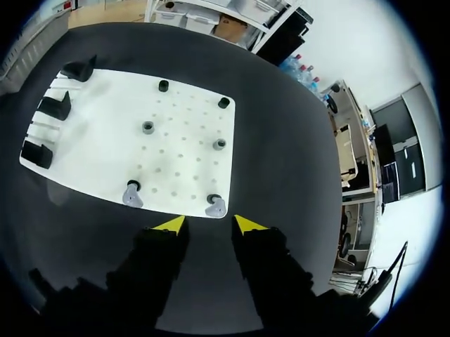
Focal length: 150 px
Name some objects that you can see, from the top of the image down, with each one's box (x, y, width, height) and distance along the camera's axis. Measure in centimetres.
plastic water bottle: [279, 54, 23, 18], 122.3 cm
plastic water bottle: [304, 65, 10, 23], 126.5 cm
plastic water bottle: [295, 65, 12, 21], 119.7 cm
white pegboard: [20, 70, 216, 147], 15.3 cm
plastic water bottle: [308, 77, 12, 21], 109.9 cm
gray plastic part: [142, 121, 13, 14], 13.6 cm
gray plastic part: [213, 138, 13, 12], 16.6 cm
gray plastic part: [122, 183, 21, 25], 9.6 cm
gray plastic part: [205, 197, 21, 21], 12.0 cm

